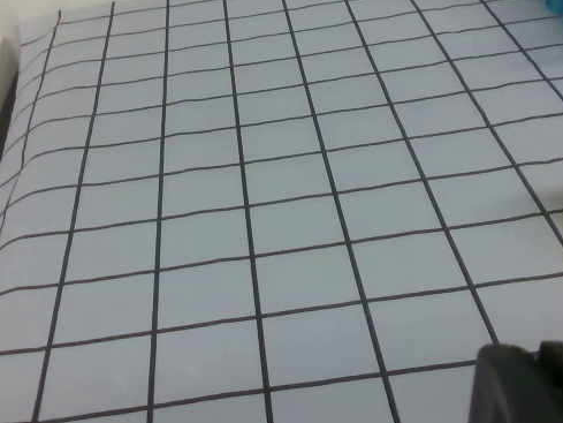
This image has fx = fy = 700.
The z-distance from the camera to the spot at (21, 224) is 364 millimeters.
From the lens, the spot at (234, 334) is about 293 millimeters away.
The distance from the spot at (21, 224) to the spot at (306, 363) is 178 millimeters.
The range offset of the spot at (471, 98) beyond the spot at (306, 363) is 133 millimeters.
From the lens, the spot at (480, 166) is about 363 millimeters away.
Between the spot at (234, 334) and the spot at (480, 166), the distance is 159 millimeters.
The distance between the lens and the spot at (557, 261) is 309 millimeters.
